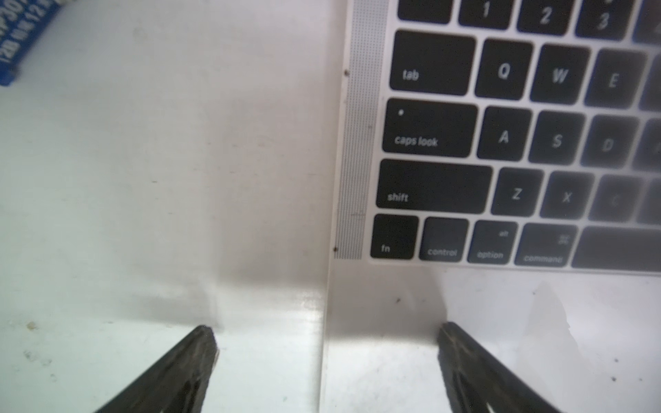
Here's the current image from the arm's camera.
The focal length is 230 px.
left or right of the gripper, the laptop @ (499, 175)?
Looks like right.
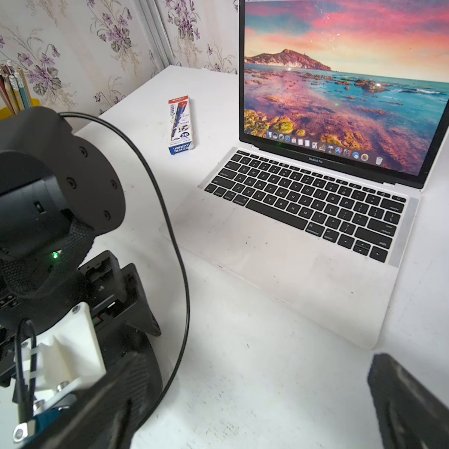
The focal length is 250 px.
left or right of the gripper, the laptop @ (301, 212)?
Looks like right.
